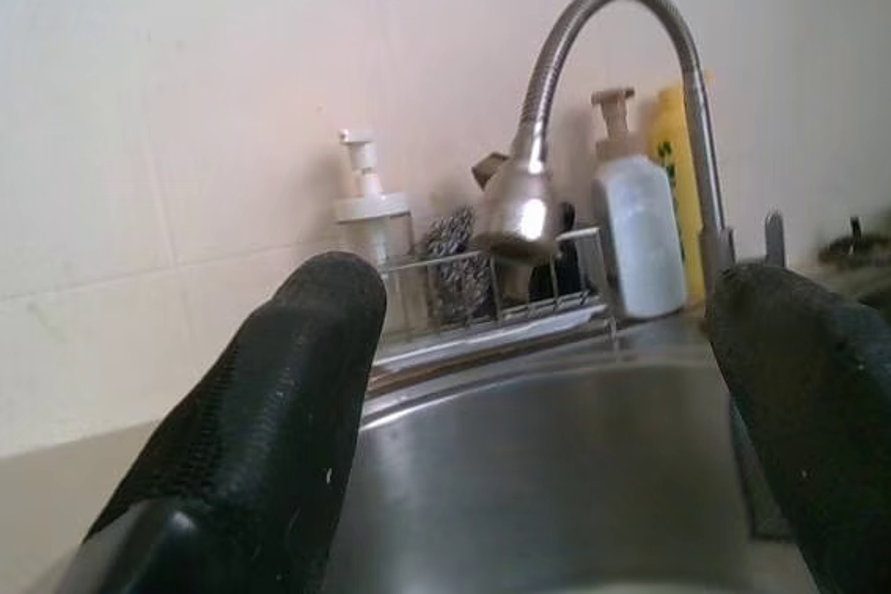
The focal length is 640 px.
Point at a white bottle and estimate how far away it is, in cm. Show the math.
Location: (634, 208)
Opposite edges: (613, 91), (653, 317)
Size in pixels = sqrt((653 - 613)^2 + (317 - 91)^2) = 230 px
Real size ≈ 18.6 cm
Depth = focal length * real size / size in pixels = 640 * 18.6 / 230 = 51.8 cm
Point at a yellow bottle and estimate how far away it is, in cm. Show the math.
Location: (668, 146)
Opposite edges: (660, 91), (691, 304)
Size in pixels = sqrt((691 - 660)^2 + (304 - 91)^2) = 215 px
Real size ≈ 18.6 cm
Depth = focal length * real size / size in pixels = 640 * 18.6 / 215 = 55.4 cm
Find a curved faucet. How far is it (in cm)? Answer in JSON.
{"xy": [519, 216], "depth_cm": 27.7}
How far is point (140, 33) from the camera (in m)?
0.468
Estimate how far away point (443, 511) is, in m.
0.412
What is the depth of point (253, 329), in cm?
7.3
